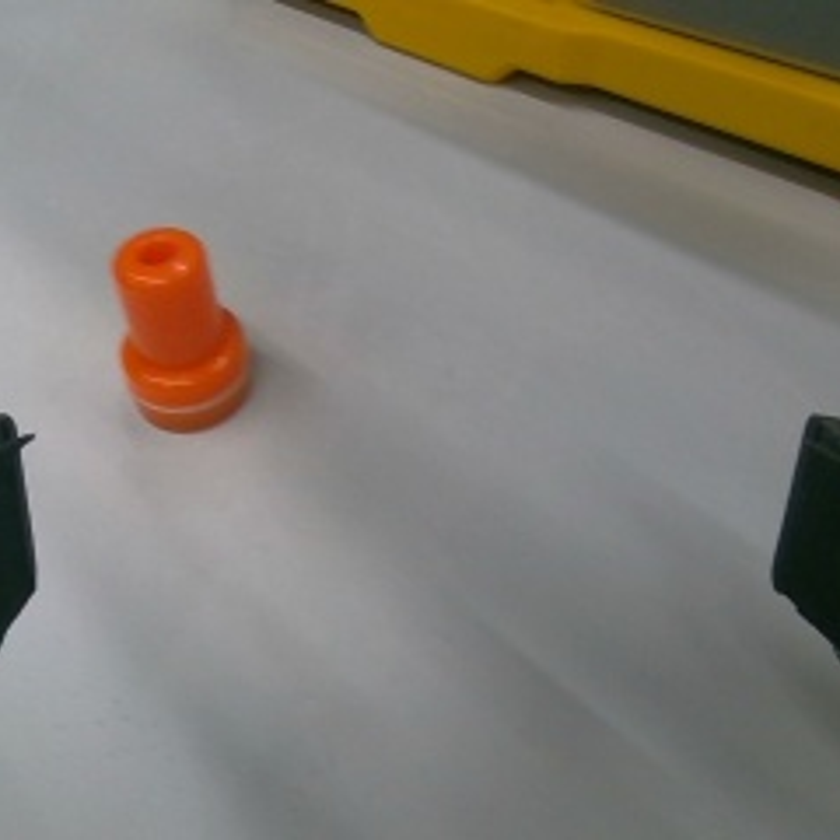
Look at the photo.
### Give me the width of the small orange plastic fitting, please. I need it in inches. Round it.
1 in.

